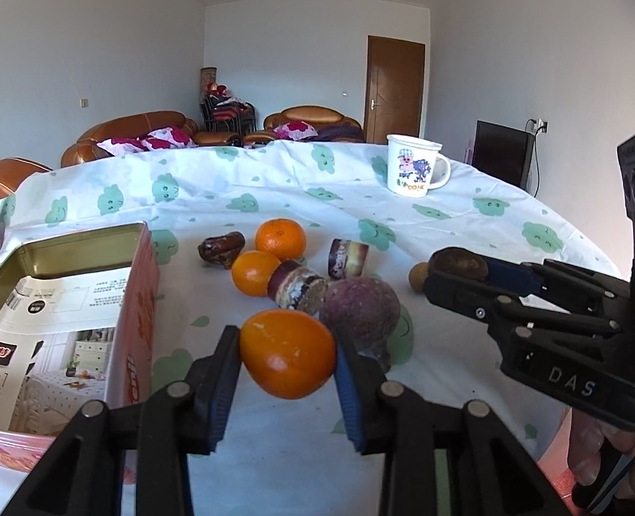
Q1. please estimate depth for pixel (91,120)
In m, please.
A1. 2.03 meters.

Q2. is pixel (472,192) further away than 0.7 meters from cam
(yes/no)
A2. No.

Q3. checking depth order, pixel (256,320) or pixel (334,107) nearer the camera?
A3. Pixel (256,320).

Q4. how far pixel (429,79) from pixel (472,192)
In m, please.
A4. 4.41 meters.

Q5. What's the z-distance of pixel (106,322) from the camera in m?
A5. 0.17 meters.

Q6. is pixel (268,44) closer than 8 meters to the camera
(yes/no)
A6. Yes.

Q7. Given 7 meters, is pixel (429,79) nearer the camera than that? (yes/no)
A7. Yes.

